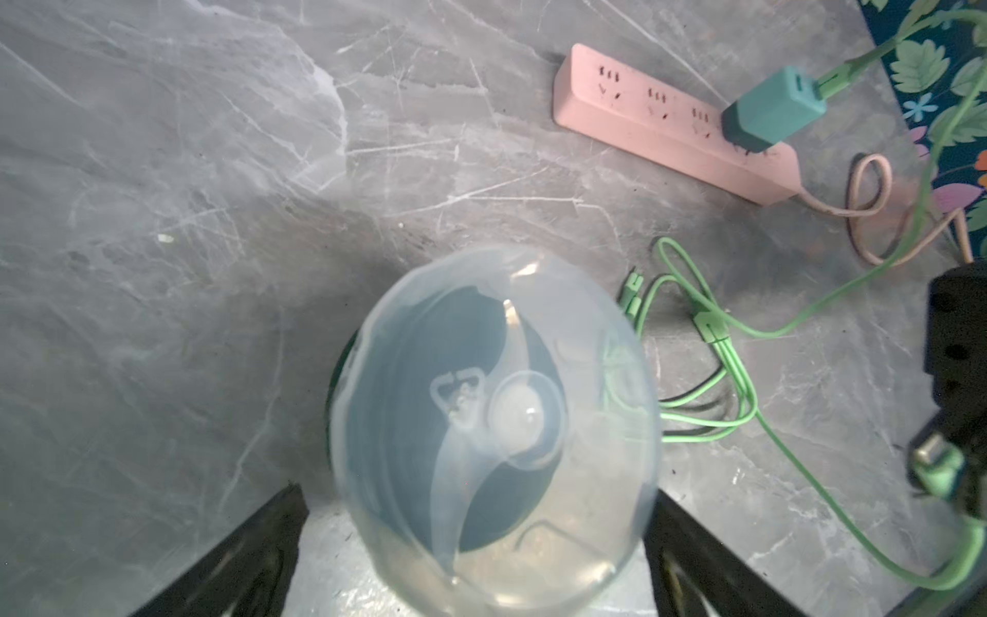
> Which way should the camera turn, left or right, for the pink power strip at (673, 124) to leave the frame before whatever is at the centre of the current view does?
left
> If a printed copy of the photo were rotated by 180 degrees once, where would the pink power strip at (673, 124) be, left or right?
left
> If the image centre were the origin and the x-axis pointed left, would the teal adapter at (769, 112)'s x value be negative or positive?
negative
